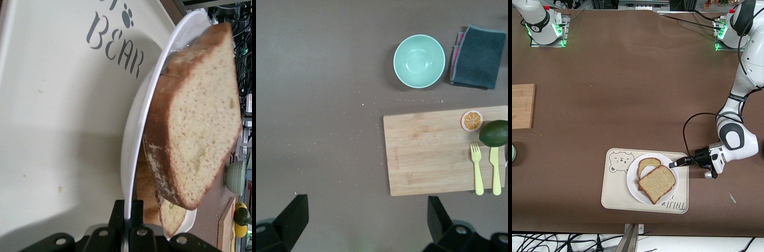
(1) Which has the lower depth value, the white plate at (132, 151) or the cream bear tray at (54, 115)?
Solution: the white plate
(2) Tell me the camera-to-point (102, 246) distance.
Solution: approx. 10.8 cm
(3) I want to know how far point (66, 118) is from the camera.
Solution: approx. 15.8 cm
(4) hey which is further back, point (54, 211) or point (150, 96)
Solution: point (54, 211)
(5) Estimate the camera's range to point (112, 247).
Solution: approx. 11.1 cm
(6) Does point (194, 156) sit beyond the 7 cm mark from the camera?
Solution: yes
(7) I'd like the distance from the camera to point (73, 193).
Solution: approx. 16.6 cm
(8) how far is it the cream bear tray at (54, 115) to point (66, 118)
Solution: approx. 1.0 cm
